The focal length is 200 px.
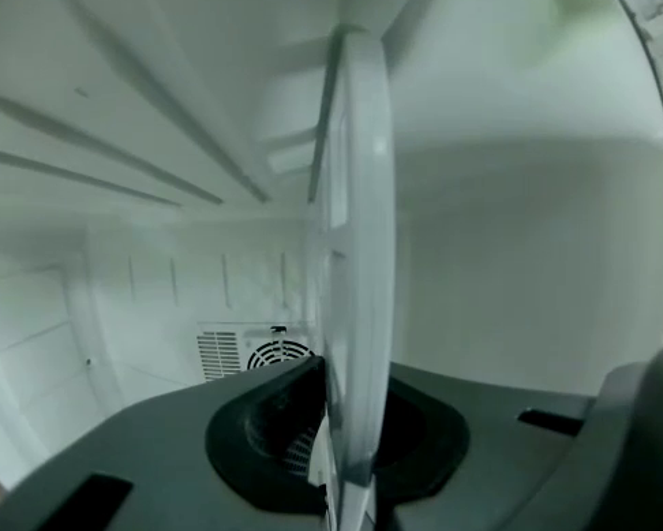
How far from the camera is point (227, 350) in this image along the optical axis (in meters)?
0.191

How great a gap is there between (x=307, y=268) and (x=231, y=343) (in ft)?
0.364

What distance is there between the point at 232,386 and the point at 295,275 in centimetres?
13.2

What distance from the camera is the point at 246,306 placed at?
7.47 inches

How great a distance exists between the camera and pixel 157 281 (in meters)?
0.177

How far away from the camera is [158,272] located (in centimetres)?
17.6

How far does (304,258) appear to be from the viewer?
193 mm

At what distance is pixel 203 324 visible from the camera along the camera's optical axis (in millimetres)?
187

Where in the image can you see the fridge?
(97, 172)

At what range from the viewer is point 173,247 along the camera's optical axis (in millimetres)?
176

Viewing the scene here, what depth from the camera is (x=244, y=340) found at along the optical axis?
0.192 m

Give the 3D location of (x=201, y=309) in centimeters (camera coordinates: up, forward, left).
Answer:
(-4.5, 18.5, 13.1)

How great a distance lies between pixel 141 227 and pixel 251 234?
128mm

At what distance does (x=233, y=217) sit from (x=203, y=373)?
172 mm

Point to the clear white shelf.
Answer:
(355, 255)

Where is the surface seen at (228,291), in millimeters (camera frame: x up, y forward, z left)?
(-25, 187, 100)
